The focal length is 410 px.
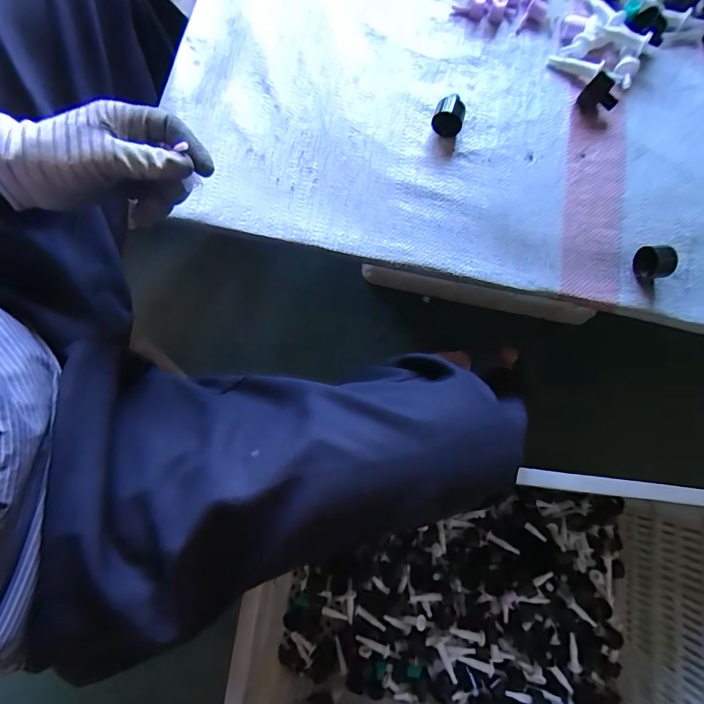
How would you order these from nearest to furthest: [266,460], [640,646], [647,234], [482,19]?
[266,460] → [647,234] → [482,19] → [640,646]

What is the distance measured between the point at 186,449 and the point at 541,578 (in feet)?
2.073

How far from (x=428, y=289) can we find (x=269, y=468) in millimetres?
578

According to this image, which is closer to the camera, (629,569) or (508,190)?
(508,190)

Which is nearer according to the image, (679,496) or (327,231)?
(327,231)

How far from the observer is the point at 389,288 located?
2.746ft

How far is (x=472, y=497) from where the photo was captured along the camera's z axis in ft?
1.015

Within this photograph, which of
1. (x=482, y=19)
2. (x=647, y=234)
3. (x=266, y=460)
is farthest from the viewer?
(x=482, y=19)

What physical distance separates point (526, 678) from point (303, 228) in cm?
79.3

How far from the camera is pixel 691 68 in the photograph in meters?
0.450

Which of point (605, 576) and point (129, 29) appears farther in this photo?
point (605, 576)

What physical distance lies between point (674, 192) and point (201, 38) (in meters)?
0.530

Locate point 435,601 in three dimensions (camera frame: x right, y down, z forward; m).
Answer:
(0.141, 0.424, 0.694)

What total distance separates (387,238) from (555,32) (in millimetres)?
308

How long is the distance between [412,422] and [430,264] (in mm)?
171

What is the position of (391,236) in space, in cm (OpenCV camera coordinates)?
(4.0, -11.6, 40.9)

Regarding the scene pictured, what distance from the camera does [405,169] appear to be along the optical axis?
1.384 ft

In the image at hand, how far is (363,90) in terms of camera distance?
0.439 meters

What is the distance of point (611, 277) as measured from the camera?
39.8 cm

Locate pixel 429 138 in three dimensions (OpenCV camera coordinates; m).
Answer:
(0.081, -0.224, 0.429)

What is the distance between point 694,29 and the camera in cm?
44.6

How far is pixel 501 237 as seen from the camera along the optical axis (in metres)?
0.408

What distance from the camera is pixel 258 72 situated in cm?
44.0
